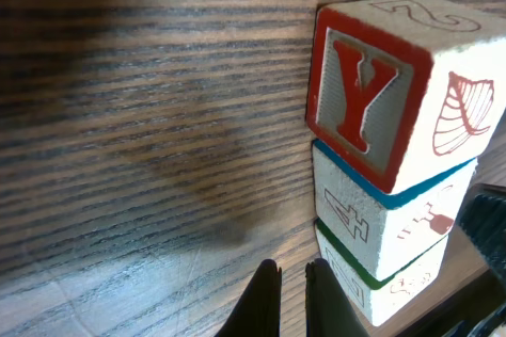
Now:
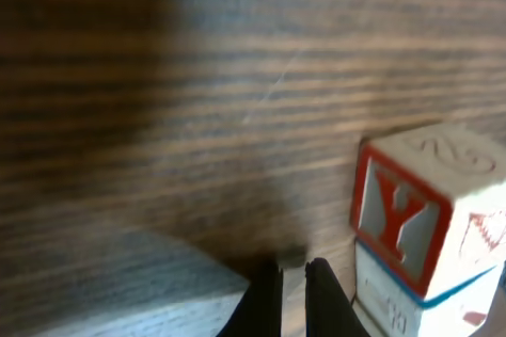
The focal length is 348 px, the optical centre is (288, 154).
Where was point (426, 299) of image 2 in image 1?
[392, 194]
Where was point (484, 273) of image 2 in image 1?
[457, 168]
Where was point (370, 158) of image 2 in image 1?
[329, 27]
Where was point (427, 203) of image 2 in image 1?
[398, 68]
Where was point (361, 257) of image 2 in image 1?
[319, 162]
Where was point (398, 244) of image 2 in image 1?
[362, 132]
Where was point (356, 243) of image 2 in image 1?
[313, 147]
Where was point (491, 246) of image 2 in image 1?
[469, 132]
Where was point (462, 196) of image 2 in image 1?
[443, 51]
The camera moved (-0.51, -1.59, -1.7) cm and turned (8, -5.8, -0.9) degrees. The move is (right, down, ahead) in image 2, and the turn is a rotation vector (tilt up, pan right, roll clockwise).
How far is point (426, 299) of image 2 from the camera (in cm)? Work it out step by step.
Match in image 1: (392, 194)
Lens distortion: small
Without the rotation = (392, 194) rotated by (-8, 5.8, 0.9) degrees = (434, 249)
Parallax in y = 249 - 299 = -50 px
Pixels from centre = 249 - 154 = 95 px
Depth = (focal length * move down - pixels from centre * move ahead) / parallax = (348 * (-1.59) - 95 * (-1.7)) / (-50) = (-553.32 - (-161.5)) / (-50) = -391.82 / (-50) = 7.8 cm
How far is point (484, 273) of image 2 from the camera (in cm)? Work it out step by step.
Match in image 1: (457, 168)
Lens distortion: small
Without the rotation = (457, 168) rotated by (-8, 5.8, 0.9) degrees = (506, 223)
Parallax in y = 223 - 273 = -50 px
Pixels from centre = 223 - 154 = 69 px
Depth = (focal length * move down - pixels from centre * move ahead) / parallax = (348 * (-1.59) - 69 * (-1.7)) / (-50) = (-553.32 - (-117.3)) / (-50) = -436.02 / (-50) = 8.7 cm
